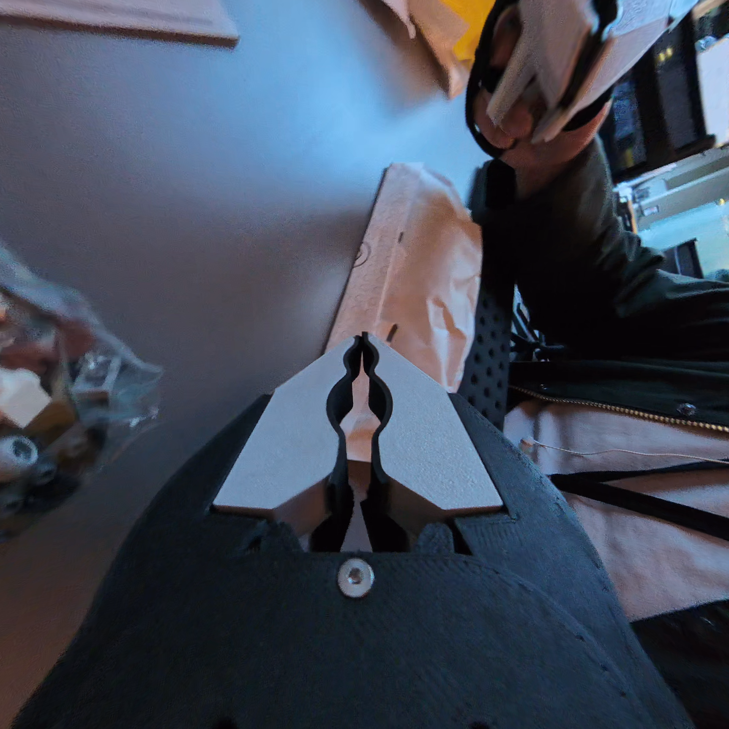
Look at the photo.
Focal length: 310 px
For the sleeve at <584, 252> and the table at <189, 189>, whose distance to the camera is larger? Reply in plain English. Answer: Between the sleeve at <584, 252> and the table at <189, 189>, the greater distance from the camera belongs to the sleeve.
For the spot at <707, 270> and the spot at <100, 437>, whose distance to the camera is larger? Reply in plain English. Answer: Between the spot at <707, 270> and the spot at <100, 437>, the greater distance from the camera belongs to the spot at <707, 270>.
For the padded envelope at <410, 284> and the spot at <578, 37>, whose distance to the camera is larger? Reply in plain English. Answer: Between the padded envelope at <410, 284> and the spot at <578, 37>, the greater distance from the camera belongs to the padded envelope at <410, 284>.
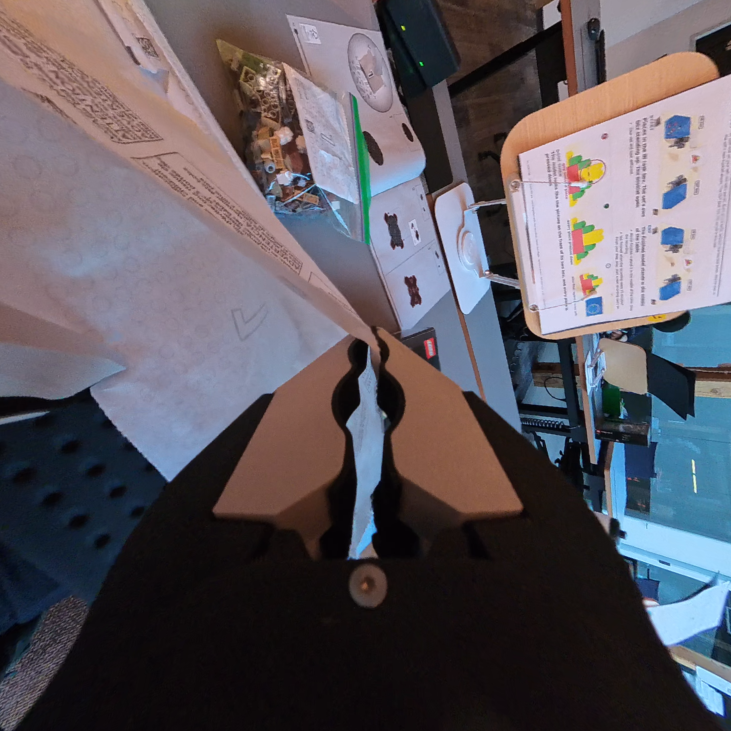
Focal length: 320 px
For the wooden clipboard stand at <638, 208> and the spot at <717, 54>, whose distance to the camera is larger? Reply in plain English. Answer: Between the wooden clipboard stand at <638, 208> and the spot at <717, 54>, the greater distance from the camera belongs to the spot at <717, 54>.
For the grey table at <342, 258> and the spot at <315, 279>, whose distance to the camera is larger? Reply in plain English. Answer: Between the grey table at <342, 258> and the spot at <315, 279>, the greater distance from the camera belongs to the grey table at <342, 258>.
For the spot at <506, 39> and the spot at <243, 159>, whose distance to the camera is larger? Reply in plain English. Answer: Between the spot at <506, 39> and the spot at <243, 159>, the greater distance from the camera belongs to the spot at <506, 39>.
